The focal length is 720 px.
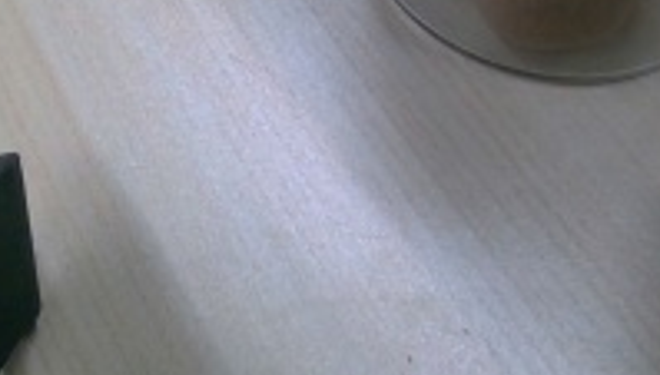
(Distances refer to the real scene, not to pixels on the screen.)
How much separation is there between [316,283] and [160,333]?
0.02 metres

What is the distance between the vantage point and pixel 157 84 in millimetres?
123

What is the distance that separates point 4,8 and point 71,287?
2.19 inches

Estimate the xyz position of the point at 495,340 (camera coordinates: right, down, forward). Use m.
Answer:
(0.024, 0.022, 0.107)

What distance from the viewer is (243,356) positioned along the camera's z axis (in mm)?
105

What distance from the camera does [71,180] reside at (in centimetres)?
11.5

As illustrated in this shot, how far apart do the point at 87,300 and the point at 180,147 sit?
2.8cm

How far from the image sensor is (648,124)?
0.12m

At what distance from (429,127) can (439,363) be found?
3.8 cm

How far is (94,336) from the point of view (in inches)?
4.16

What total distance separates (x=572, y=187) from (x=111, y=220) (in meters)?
0.07

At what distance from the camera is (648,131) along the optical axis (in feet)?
0.40

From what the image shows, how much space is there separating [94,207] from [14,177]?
2.7cm

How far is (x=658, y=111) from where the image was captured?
12.3 centimetres

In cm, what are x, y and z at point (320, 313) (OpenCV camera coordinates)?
(-0.2, 1.8, 10.8)

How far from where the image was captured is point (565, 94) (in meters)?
0.12

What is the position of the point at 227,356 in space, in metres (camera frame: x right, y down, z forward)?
(-0.015, 0.024, 0.105)

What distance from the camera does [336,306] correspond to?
0.11 meters
